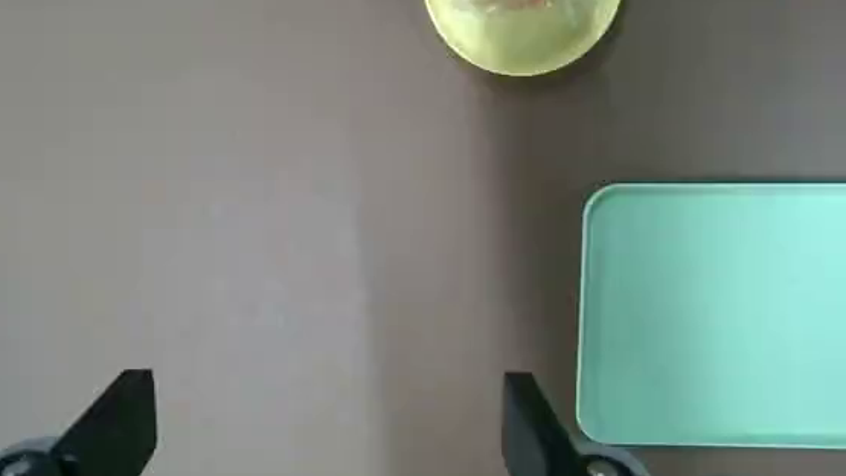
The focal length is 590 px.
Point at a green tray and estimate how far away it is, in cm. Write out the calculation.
Pixel: (715, 333)
Edges: (712, 185), (712, 444)
Size in the image = 444 - 185 = 259 px
Physical size: about 26.3 cm
Distance = focal length * physical size / size in the image = 590 * 26.3 / 259 = 59.9 cm
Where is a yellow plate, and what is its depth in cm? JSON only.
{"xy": [522, 41], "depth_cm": 56.4}
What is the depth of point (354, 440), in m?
0.618
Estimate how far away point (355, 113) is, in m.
0.586
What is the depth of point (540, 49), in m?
0.561
